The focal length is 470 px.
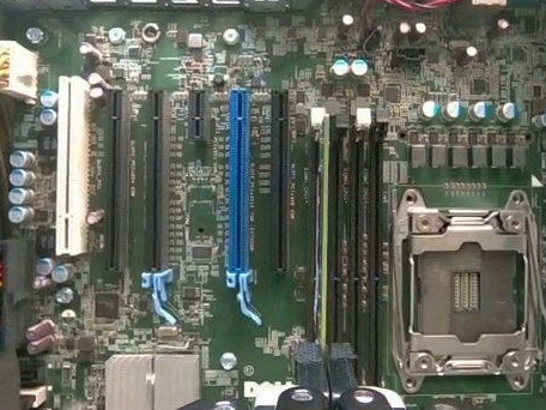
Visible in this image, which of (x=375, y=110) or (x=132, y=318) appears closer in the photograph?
(x=375, y=110)

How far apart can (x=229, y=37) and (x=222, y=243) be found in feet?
0.346

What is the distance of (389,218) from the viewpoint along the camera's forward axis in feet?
0.781

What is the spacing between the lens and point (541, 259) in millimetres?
238

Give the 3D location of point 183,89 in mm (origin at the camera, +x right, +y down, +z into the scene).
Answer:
(-45, -59, 242)

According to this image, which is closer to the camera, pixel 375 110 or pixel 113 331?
pixel 375 110

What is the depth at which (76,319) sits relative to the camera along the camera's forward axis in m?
0.246

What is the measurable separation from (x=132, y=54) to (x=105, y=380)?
0.162 metres

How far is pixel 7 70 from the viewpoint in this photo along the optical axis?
0.719 ft

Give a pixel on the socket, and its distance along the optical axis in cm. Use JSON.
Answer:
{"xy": [469, 291], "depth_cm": 23.8}

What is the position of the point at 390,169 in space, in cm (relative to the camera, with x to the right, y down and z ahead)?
(6.1, -1.8, 23.9)

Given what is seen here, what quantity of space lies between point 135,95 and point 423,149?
149 millimetres

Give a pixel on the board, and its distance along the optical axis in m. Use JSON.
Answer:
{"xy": [206, 44], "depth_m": 0.241}

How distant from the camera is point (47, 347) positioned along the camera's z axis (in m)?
0.242

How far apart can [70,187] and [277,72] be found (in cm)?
11.6

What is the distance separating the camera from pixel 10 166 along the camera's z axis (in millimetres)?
244

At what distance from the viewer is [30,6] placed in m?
0.239

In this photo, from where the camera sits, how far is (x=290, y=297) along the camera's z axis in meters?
0.242
